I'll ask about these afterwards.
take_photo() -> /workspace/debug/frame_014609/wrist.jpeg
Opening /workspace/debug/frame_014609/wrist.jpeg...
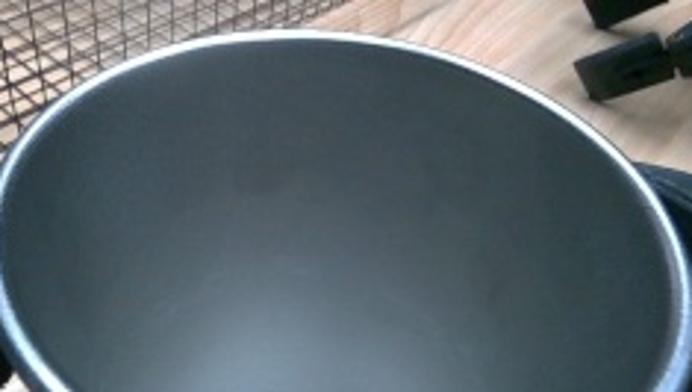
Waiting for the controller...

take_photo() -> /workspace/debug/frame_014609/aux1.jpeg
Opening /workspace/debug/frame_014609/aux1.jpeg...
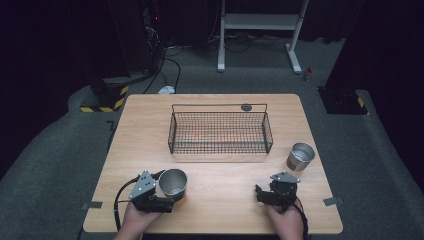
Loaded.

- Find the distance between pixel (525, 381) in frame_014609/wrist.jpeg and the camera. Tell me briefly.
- Pixel (525, 381) in frame_014609/wrist.jpeg sits about 0.099 meters away.
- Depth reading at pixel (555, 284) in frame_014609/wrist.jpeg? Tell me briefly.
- Roughly 0.095 meters.
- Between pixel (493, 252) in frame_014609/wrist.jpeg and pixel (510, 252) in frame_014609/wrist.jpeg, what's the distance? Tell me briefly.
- They're about 0.003 meters apart.
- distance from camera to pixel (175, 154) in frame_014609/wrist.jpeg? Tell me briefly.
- I'd say 0.101 meters.
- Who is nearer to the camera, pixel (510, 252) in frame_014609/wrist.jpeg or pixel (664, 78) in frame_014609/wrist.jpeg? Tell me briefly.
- Going with pixel (510, 252) in frame_014609/wrist.jpeg.
